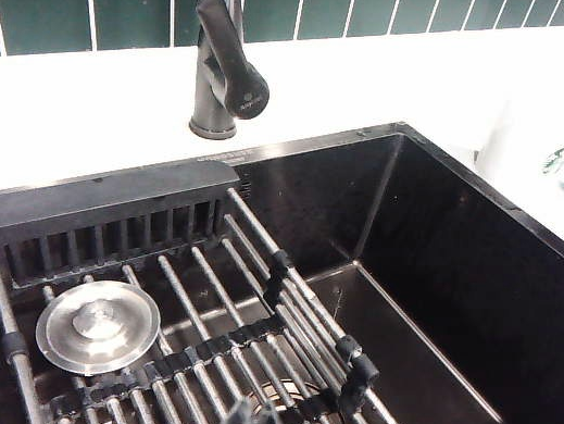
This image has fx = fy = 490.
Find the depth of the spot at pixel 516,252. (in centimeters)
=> It's roughly 48.2 cm from the lens.
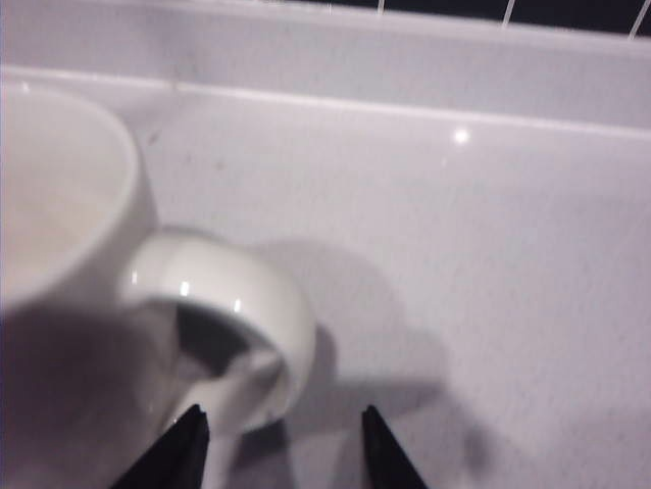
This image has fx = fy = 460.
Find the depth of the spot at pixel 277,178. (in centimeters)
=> It's roughly 25.3 cm from the lens.
